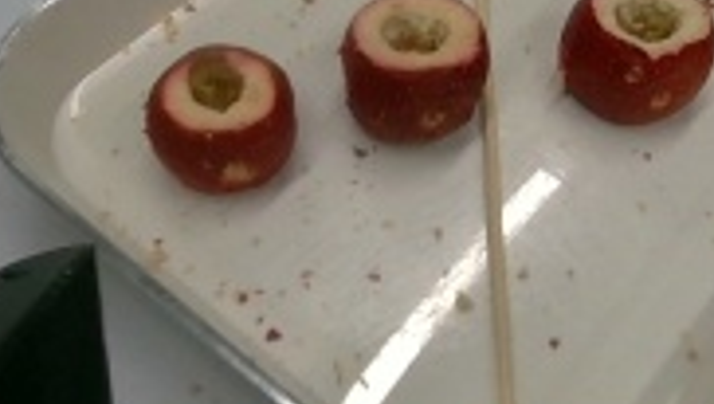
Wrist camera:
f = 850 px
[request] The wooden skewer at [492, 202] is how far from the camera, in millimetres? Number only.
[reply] 172
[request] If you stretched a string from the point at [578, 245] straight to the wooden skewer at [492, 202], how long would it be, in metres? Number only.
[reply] 0.019
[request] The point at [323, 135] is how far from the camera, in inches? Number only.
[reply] 7.0
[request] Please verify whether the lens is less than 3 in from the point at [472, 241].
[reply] Nope.
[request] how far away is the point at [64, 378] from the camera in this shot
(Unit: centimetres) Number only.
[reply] 8.5
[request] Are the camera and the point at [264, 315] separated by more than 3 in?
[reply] Yep.
